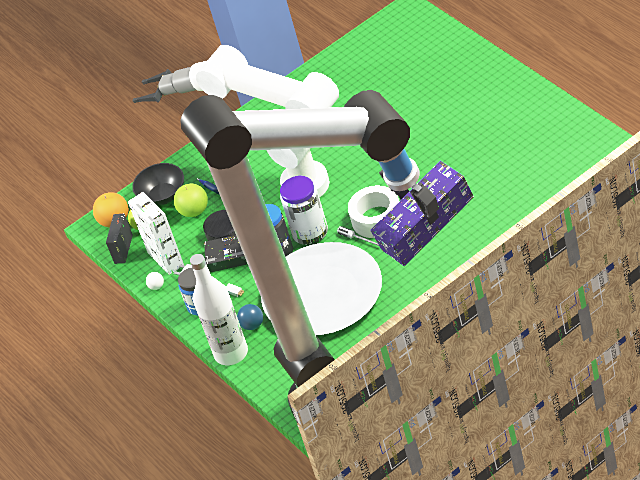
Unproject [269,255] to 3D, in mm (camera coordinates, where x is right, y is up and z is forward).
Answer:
(-97, -30, 4182)

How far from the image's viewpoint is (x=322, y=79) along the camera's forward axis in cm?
472.9

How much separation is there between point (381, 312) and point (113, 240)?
653 millimetres

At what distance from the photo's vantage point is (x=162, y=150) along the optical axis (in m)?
6.58

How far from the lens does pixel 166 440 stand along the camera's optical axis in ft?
19.06

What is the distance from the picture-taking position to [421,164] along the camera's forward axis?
4.99 meters

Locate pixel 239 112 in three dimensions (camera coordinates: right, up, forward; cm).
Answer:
(-14.7, 23.3, 398.5)

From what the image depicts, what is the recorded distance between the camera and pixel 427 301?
173.91 inches

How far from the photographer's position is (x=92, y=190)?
6527mm

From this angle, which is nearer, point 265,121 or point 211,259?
point 265,121

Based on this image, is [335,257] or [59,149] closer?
[335,257]

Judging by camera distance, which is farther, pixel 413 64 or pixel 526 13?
pixel 526 13

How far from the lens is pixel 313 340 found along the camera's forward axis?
4.40 metres

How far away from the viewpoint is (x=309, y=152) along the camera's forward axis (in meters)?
4.92

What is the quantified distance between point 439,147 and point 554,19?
1730 mm

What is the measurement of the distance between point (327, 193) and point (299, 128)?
0.97 meters

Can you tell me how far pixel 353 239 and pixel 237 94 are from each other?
1.63 m
